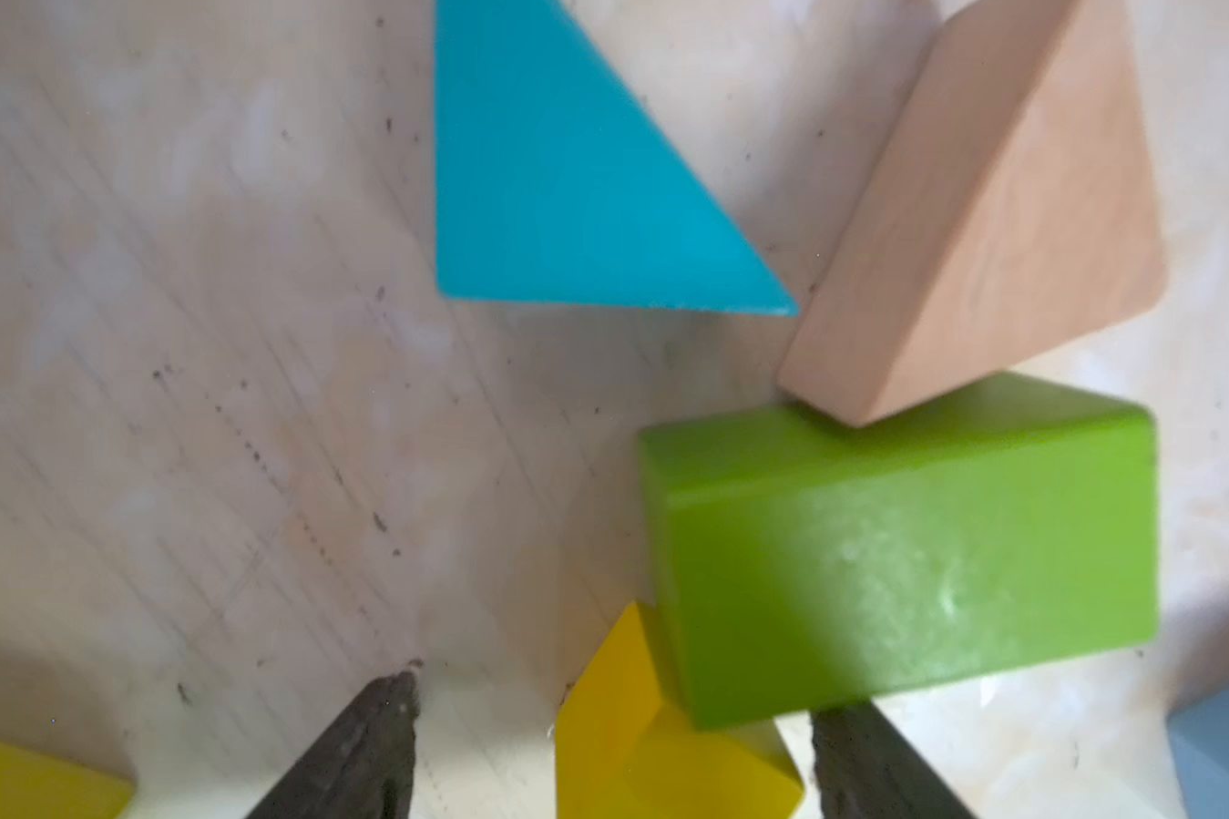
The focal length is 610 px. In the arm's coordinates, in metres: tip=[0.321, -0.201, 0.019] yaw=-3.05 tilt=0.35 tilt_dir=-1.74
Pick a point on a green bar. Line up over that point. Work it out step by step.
Green bar: pixel (904, 544)
Spot straight below the gripper: (601, 714)
Offset right in the image ≈ 0.033 m
Offset up in the image ≈ 0.034 m
Image right, in the arm's axes = (cos(yaw), sin(yaw)) = (cos(-3.05), sin(-3.05)) = (-0.996, -0.091)
Image up, in the arm's axes = (-sin(yaw), cos(yaw)) = (0.091, -0.996)
Move = offset right * image right + offset up * image up = 0.033 * (-0.996, -0.091) + 0.034 * (0.091, -0.996) = (-0.030, -0.037) m
New position = tip + move = (0.321, -0.201) + (-0.030, -0.037) = (0.291, -0.238) m
Distance to move = sqrt((-0.030)^2 + (-0.037)^2) = 0.048 m
Lined up before moving (within 0.02 m)? 0.048 >= 0.02, so no
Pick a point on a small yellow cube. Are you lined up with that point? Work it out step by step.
Small yellow cube: pixel (665, 791)
Spot straight below the gripper: (601, 714)
Offset right in the image ≈ 0.006 m
Offset up in the image ≈ 0.002 m
Image right, in the arm's axes = (cos(yaw), sin(yaw)) = (cos(-3.05), sin(-3.05)) = (-0.996, -0.091)
Image up, in the arm's axes = (-sin(yaw), cos(yaw)) = (0.091, -0.996)
Move = offset right * image right + offset up * image up = 0.006 * (-0.996, -0.091) + 0.002 * (0.091, -0.996) = (-0.006, -0.003) m
New position = tip + move = (0.321, -0.201) + (-0.006, -0.003) = (0.315, -0.204) m
Distance to move = sqrt((-0.006)^2 + (-0.003)^2) = 0.007 m
Lined up (within 0.02 m)? 0.007 < 0.02, so yes
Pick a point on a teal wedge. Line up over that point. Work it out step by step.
Teal wedge: pixel (554, 158)
Spot straight below the gripper: (601, 714)
Offset right in the image ≈ -0.006 m
Offset up in the image ≈ 0.074 m
Image right, in the arm's axes = (cos(yaw), sin(yaw)) = (cos(-3.05), sin(-3.05)) = (-0.996, -0.091)
Image up, in the arm's axes = (-sin(yaw), cos(yaw)) = (0.091, -0.996)
Move = offset right * image right + offset up * image up = -0.006 * (-0.996, -0.091) + 0.074 * (0.091, -0.996) = (0.013, -0.073) m
New position = tip + move = (0.321, -0.201) + (0.013, -0.073) = (0.334, -0.274) m
Distance to move = sqrt(0.013^2 + (-0.073)^2) = 0.074 m
Lined up before moving (within 0.02 m)? 0.074 >= 0.02, so no
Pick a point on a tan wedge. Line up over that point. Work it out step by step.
Tan wedge: pixel (988, 204)
Spot straight below the gripper: (601, 714)
Offset right in the image ≈ 0.041 m
Offset up in the image ≈ 0.070 m
Image right, in the arm's axes = (cos(yaw), sin(yaw)) = (cos(-3.05), sin(-3.05)) = (-0.996, -0.091)
Image up, in the arm's axes = (-sin(yaw), cos(yaw)) = (0.091, -0.996)
Move = offset right * image right + offset up * image up = 0.041 * (-0.996, -0.091) + 0.070 * (0.091, -0.996) = (-0.034, -0.073) m
New position = tip + move = (0.321, -0.201) + (-0.034, -0.073) = (0.287, -0.274) m
Distance to move = sqrt((-0.034)^2 + (-0.073)^2) = 0.081 m
Lined up before moving (within 0.02 m)? 0.081 >= 0.02, so no
